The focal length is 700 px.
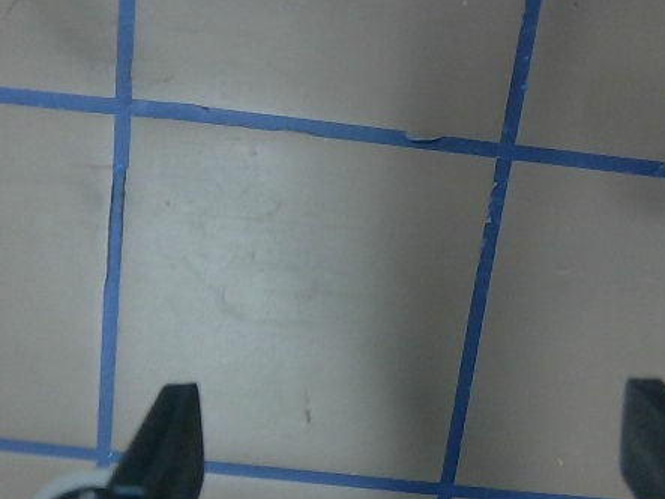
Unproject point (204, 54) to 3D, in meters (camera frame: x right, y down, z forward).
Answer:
(-0.077, -0.117, 0.423)

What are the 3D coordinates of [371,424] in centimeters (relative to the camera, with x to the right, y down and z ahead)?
(2.7, 12.0, 48.6)

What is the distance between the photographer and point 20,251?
1.507 feet

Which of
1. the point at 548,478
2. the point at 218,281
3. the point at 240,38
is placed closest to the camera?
the point at 240,38

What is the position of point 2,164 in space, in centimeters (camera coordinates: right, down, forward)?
(-20.6, -5.3, 44.4)

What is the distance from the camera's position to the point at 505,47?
0.417 meters

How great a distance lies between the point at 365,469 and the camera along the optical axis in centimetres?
49.5

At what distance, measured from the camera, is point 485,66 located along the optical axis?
421mm

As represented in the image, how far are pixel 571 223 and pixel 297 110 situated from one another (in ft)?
0.617

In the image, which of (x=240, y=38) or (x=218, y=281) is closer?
(x=240, y=38)

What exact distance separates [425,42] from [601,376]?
0.825 feet

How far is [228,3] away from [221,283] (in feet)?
0.572

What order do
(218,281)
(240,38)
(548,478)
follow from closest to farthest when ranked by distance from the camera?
(240,38) < (218,281) < (548,478)

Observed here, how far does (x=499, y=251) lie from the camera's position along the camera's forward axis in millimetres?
451

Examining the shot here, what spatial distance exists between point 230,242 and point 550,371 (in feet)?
0.755

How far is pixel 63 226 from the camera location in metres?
0.454

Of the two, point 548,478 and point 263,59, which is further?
point 548,478

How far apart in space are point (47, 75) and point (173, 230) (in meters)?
0.120

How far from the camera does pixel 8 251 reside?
1.507 feet

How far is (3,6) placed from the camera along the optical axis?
420mm

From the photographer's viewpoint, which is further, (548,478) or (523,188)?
(548,478)

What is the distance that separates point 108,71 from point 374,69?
0.529 feet

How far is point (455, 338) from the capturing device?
0.468 metres
